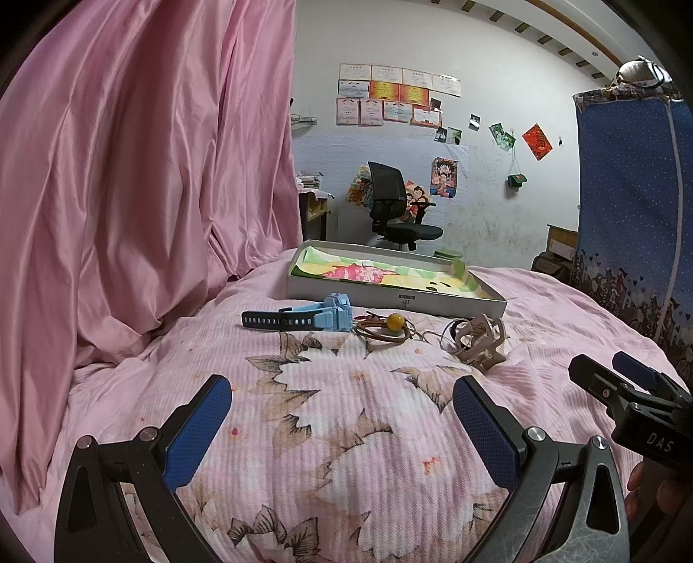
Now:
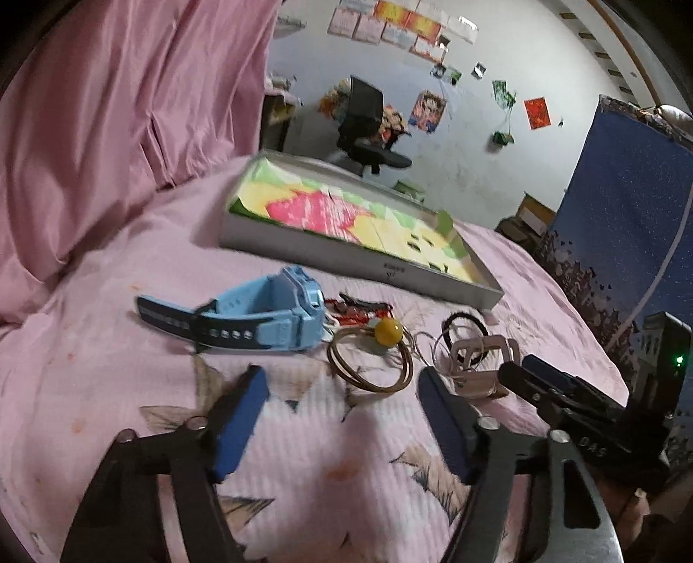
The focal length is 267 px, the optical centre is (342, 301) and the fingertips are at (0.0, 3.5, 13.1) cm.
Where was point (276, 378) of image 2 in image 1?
[325, 337]
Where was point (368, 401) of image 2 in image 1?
[380, 349]
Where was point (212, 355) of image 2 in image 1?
[289, 331]
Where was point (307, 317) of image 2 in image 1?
[341, 309]
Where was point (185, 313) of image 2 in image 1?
[274, 313]
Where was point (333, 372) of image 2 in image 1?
[357, 334]
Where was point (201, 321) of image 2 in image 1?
[283, 316]
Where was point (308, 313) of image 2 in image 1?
[341, 308]
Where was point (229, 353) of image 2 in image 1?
[299, 331]
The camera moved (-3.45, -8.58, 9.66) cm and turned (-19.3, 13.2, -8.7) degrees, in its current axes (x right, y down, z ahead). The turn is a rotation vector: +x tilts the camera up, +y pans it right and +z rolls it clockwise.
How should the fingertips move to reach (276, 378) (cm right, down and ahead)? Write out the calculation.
In image 1: (325, 337)
Lens distortion: small
Without the rotation = (325, 337) rotated by (19.3, -13.2, 8.7) degrees = (262, 237)
Shift in y = 237 - 378 = -141 px
Pixels from centre = 237 - 301 = -64 px
Depth = (focal length × move down - pixels from centre × move ahead) / shift = (267 × (-8.58) - (-64) × 9.66) / (-141) = (-2290.86 - (-618.24)) / (-141) = -1672.62 / (-141) = 11.9 cm
Right of the camera ≈ -3.0 cm
Down from the camera ≈ 3.6 cm
Offset = (right, down, depth) - fingertips = (-3.0, 3.6, 11.9) - (0.0, 3.5, 13.1) = (-3.0, 0.1, -1.2) cm
Would the fingertips close on that exact spot? maybe
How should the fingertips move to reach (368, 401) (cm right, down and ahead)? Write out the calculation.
In image 1: (380, 349)
Lens distortion: small
Without the rotation = (380, 349) rotated by (19.3, -13.2, 8.7) degrees = (317, 259)
Shift in y = 259 - 401 = -142 px
Pixels from centre = 259 - 301 = -42 px
Depth = (focal length × move down - pixels from centre × move ahead) / shift = (267 × (-8.58) - (-42) × 9.66) / (-142) = (-2290.86 - (-405.72)) / (-142) = -1885.14 / (-142) = 13.3 cm
Right of the camera ≈ 1.4 cm
Down from the camera ≈ 5.2 cm
Offset = (right, down, depth) - fingertips = (1.4, 5.2, 13.3) - (0.0, 3.5, 13.1) = (1.4, 1.7, 0.2) cm
Would the fingertips close on that exact spot? maybe
